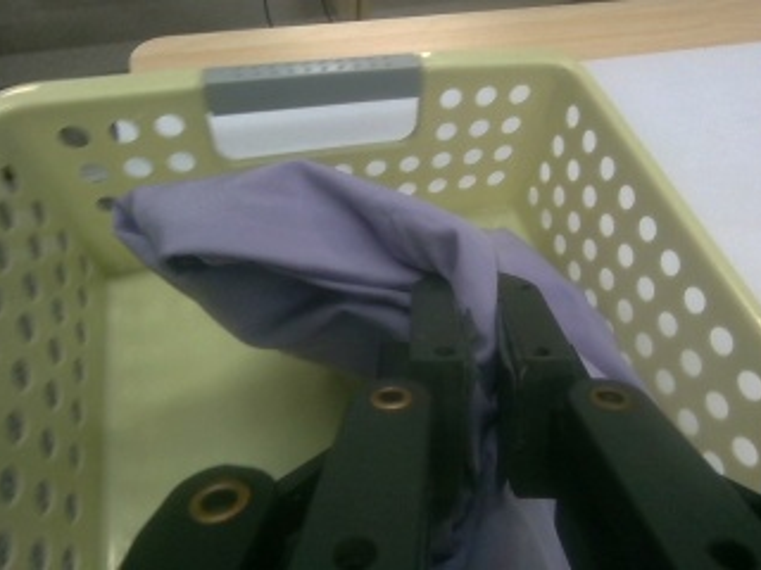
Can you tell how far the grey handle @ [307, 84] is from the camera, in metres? 0.183m.
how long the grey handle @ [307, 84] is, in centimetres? 7.6cm.
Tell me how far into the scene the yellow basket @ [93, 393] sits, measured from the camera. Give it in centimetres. 18.4cm.
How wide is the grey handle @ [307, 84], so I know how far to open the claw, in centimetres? 1.4cm.
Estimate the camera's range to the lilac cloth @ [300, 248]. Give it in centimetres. 10.8cm.
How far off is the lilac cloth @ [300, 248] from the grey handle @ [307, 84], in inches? 3.9in.
